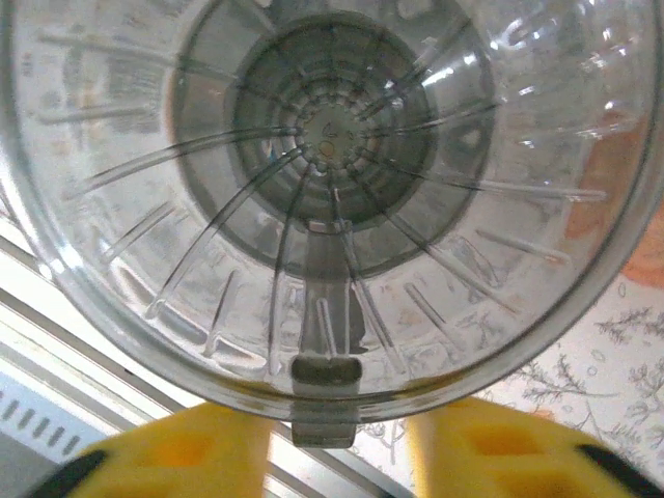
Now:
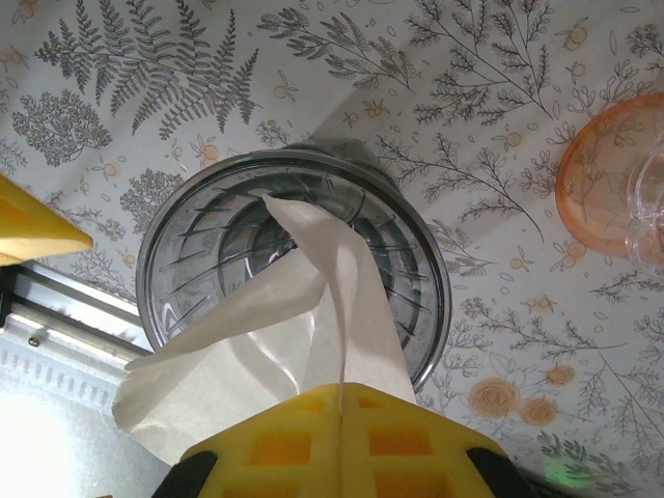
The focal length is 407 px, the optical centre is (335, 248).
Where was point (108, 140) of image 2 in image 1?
out of view
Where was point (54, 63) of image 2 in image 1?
out of view
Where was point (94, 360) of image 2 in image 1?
out of view
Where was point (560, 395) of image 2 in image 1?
hidden
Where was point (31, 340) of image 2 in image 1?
out of view
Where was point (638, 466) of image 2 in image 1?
out of view
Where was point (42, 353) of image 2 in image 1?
out of view
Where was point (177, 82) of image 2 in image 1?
out of view
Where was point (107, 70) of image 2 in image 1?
out of view
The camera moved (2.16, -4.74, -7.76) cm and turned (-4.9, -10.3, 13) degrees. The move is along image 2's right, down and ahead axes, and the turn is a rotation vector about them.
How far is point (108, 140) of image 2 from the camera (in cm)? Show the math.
Same point in image 1: out of view, so can't triangulate
Depth ~ 29.7 cm
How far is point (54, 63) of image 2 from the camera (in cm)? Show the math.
Same point in image 1: out of view, so can't triangulate
Depth ~ 28.2 cm
